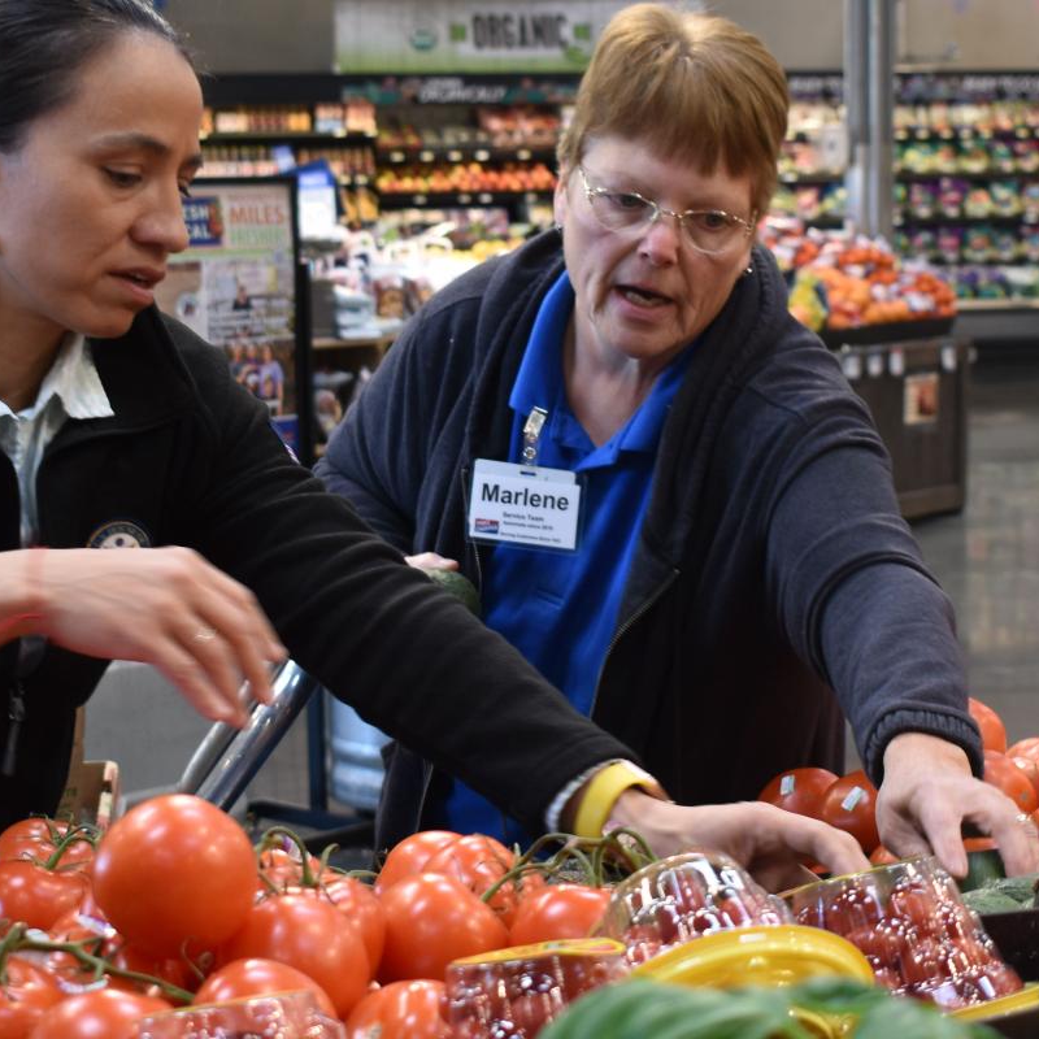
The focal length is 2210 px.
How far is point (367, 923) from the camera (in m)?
1.490
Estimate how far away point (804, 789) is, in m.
2.125
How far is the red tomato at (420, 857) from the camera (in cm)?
167.0
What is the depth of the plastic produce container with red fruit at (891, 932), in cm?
146.0
